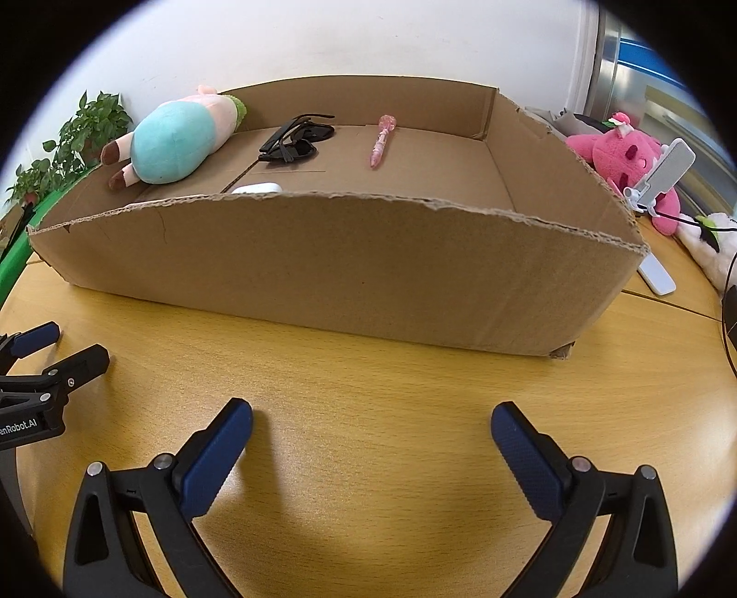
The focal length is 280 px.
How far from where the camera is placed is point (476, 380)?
0.12 meters

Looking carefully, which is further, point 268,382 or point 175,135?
point 175,135

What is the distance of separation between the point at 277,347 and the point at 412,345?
66mm

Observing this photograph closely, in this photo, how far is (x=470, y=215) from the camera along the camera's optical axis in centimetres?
6.5

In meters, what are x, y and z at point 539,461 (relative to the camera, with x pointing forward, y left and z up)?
(0.065, -0.051, -0.043)

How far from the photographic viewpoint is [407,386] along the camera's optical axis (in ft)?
0.40

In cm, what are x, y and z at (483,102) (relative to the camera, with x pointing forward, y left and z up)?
(25.6, -14.5, 27.4)

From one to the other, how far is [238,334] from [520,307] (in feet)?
0.44

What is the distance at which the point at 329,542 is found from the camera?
81 millimetres

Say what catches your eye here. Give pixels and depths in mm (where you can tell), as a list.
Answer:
- pink plush [622, 161]
- teal plush [173, 143]: 190 mm
- cardboard box [350, 272]: 93 mm
- pink pen [383, 140]: 254 mm

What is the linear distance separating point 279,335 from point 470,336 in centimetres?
9.2

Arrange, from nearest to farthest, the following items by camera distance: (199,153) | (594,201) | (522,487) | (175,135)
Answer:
(522,487) → (594,201) → (175,135) → (199,153)

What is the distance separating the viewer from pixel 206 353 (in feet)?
0.42

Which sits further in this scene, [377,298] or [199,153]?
[199,153]

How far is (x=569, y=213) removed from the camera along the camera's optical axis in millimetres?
121

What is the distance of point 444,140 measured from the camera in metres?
0.29

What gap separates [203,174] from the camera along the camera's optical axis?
24.7 centimetres

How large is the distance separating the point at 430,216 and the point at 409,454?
0.289ft
